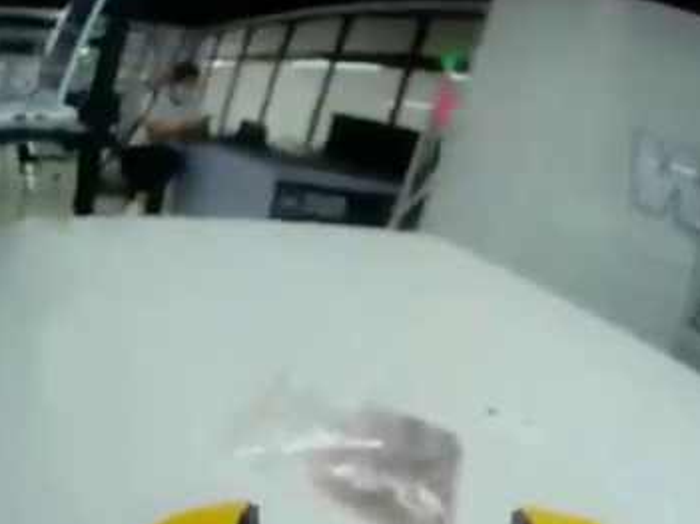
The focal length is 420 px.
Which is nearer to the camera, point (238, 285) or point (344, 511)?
point (344, 511)

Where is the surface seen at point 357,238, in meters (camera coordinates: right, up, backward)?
(0.015, 0.045, -0.786)

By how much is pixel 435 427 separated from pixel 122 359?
210mm

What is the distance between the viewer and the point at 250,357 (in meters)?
0.286

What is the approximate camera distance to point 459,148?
260.4 centimetres

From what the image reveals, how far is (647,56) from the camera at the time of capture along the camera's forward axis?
6.114 feet

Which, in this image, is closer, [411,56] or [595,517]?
[595,517]

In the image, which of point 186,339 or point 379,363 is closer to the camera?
point 186,339

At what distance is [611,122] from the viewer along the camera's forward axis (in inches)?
81.26

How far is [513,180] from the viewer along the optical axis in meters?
2.438

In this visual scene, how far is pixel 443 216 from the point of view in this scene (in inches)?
106.31

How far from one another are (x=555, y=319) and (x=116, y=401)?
656mm

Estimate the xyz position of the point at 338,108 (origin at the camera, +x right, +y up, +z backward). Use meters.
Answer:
(-0.128, 1.517, -3.962)

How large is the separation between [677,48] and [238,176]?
8.832ft

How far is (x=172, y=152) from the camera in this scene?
243.0cm

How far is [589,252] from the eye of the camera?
2194 mm

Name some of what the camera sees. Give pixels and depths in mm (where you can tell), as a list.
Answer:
- bag (361,457): 216 mm
- table (6,421)

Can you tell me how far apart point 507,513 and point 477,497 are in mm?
20
